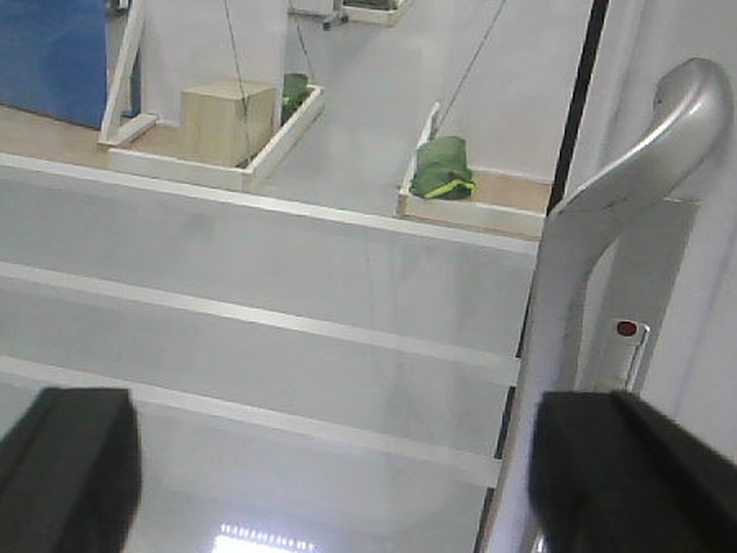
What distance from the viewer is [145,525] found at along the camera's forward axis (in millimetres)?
525

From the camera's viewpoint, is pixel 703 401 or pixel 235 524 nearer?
pixel 703 401

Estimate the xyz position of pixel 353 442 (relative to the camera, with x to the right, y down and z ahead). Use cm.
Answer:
(-0.8, 9.2, 45.9)

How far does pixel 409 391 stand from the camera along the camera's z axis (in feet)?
1.442

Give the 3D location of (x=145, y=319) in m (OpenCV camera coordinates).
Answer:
(-0.123, 0.023, 0.446)

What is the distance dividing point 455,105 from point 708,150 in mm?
118

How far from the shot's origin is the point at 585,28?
0.356 m

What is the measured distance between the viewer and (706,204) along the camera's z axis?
0.360m

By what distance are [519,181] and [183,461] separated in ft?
0.851

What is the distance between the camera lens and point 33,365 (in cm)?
47.7

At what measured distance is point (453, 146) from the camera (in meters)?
0.390

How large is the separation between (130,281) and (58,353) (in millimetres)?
73

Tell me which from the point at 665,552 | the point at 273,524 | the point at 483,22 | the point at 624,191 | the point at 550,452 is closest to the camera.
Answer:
the point at 665,552

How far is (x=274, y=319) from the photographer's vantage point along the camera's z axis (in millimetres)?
431

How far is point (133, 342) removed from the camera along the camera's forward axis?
1.494 ft

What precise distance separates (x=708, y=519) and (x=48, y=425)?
0.078 metres

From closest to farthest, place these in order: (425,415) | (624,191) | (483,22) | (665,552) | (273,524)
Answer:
(665,552) → (624,191) → (483,22) → (425,415) → (273,524)

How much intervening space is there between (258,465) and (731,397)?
254 mm

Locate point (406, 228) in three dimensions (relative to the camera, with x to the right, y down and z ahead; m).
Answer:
(0.018, -0.024, 0.398)

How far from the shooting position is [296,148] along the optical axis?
0.400 m

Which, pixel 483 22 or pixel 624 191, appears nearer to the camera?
pixel 624 191

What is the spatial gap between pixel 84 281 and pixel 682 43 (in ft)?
1.044

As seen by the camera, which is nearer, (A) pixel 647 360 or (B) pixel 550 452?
(B) pixel 550 452
